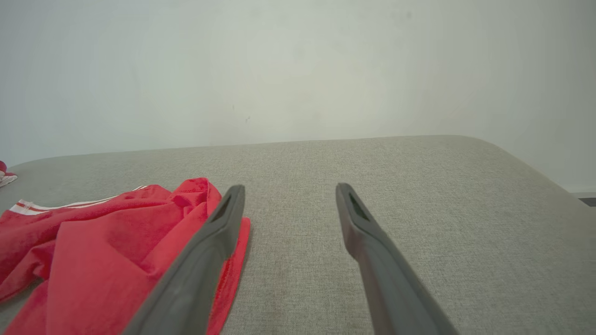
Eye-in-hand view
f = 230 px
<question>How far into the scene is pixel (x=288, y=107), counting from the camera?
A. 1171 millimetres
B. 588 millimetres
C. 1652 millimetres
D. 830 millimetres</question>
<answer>B.</answer>
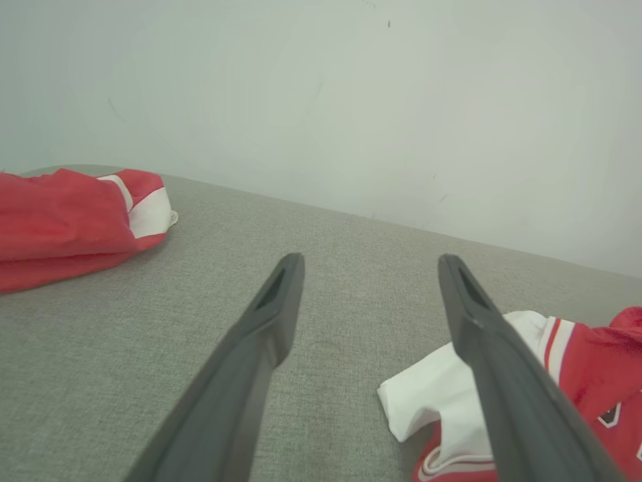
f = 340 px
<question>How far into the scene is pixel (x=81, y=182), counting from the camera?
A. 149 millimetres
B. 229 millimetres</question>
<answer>B.</answer>
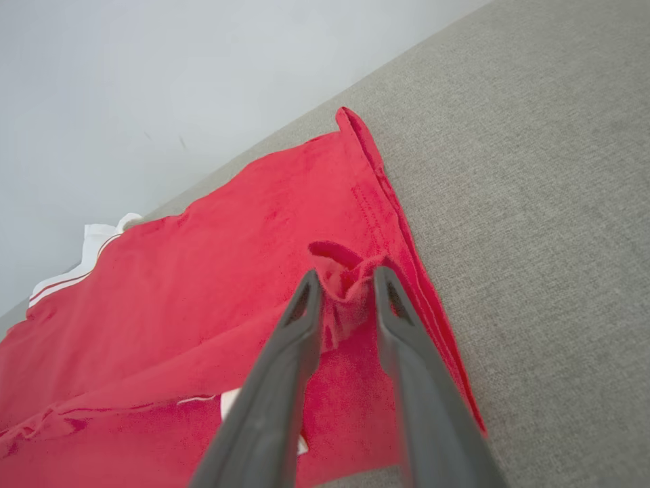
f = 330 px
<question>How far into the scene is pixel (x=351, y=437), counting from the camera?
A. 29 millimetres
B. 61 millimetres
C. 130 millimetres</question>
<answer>C.</answer>
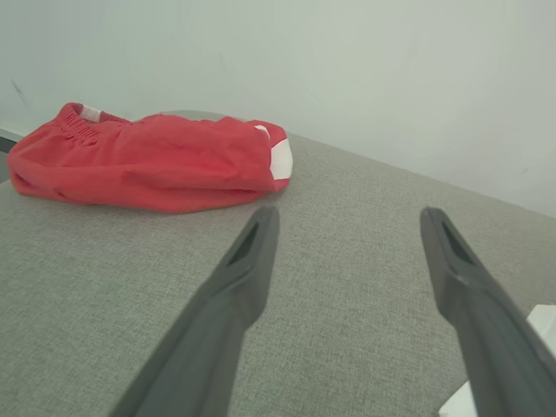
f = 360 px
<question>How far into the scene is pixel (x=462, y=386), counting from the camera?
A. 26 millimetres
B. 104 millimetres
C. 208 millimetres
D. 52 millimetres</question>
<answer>C.</answer>
